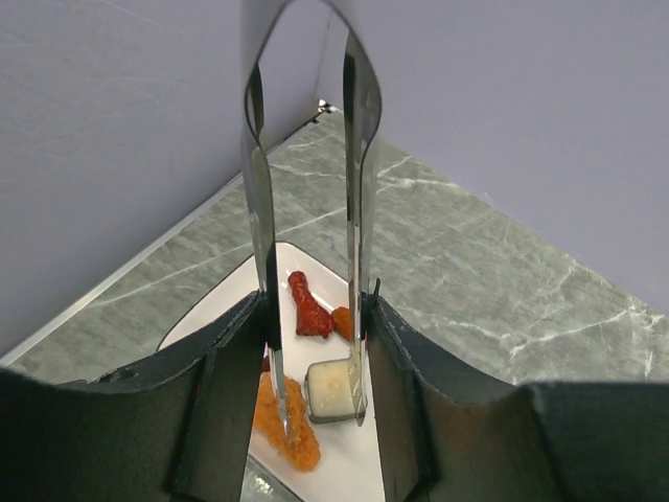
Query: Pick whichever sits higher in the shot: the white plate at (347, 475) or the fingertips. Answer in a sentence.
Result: In the shot, the fingertips appear higher than the white plate at (347, 475).
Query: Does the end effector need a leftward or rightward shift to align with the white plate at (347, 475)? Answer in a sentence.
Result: The side of the gripper that the white plate at (347, 475) is on is the right.
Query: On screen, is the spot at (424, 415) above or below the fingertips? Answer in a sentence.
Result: The spot at (424, 415) appears below the fingertips in the camera image.
